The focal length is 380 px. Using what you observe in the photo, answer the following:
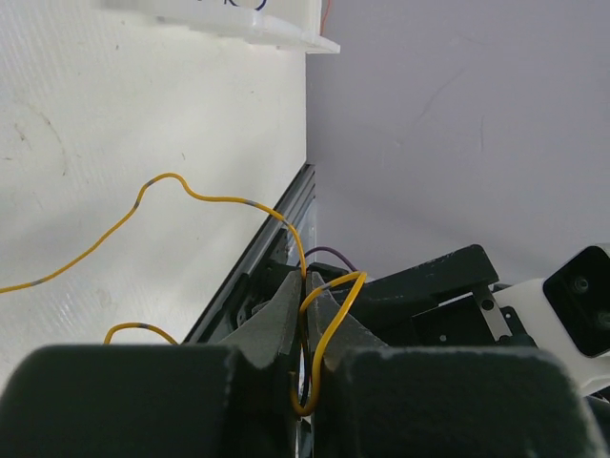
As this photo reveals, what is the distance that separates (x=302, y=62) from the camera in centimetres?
59.0

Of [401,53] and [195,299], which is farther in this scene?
[401,53]

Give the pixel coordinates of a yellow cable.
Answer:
[191,191]

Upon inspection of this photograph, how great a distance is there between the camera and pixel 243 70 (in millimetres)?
399

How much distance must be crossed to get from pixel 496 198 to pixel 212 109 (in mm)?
575

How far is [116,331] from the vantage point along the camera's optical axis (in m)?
0.27

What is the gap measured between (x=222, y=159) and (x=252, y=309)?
0.22 metres

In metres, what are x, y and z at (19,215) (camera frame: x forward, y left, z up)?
(0.185, 0.144, 0.010)

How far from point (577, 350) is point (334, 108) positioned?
592 mm

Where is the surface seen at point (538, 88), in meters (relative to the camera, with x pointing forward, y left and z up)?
(0.585, -0.366, 0.232)

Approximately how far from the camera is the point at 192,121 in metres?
0.32

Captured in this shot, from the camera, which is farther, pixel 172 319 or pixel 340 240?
pixel 340 240

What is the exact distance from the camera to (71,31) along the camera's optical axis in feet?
0.65

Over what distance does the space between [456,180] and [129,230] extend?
61.2 centimetres

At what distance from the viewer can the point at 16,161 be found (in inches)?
7.04

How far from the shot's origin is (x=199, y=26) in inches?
11.45

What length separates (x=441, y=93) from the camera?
2.067ft

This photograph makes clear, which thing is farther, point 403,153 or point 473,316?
point 403,153
